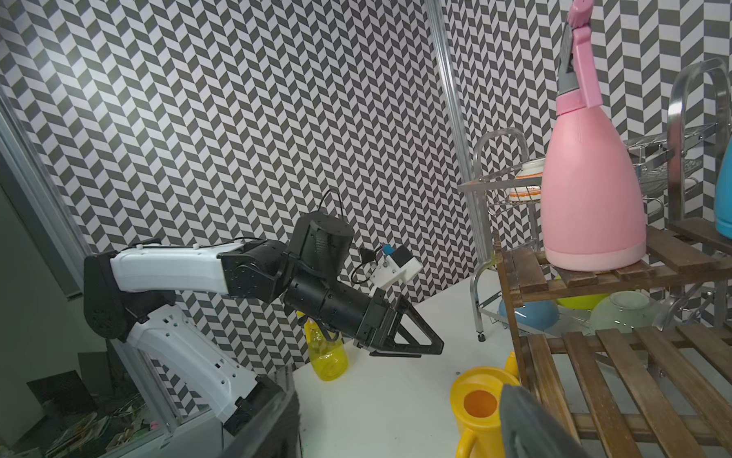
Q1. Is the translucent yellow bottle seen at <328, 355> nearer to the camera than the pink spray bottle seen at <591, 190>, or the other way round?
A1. the pink spray bottle

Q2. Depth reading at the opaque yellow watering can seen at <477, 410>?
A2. around 0.333 meters

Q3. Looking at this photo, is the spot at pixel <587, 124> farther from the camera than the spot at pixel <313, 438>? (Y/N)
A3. N

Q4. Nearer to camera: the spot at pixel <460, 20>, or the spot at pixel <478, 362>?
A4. the spot at pixel <478, 362>

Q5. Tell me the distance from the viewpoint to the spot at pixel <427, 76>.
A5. around 0.830 meters

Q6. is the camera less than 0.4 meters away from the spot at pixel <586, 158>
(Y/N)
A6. Y

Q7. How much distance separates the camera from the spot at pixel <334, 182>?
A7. around 0.774 meters

